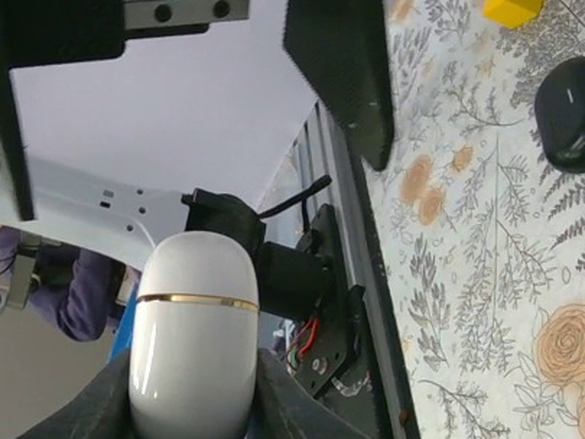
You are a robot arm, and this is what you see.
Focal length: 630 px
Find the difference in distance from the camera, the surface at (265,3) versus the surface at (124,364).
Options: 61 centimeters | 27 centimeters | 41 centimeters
61 centimeters

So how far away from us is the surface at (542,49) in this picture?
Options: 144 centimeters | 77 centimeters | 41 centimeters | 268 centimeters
41 centimeters

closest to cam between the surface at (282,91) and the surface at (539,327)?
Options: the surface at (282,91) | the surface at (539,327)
the surface at (539,327)

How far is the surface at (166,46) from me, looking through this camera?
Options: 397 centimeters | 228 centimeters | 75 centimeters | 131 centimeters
75 centimeters

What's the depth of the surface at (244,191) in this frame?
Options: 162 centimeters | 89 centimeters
89 centimeters

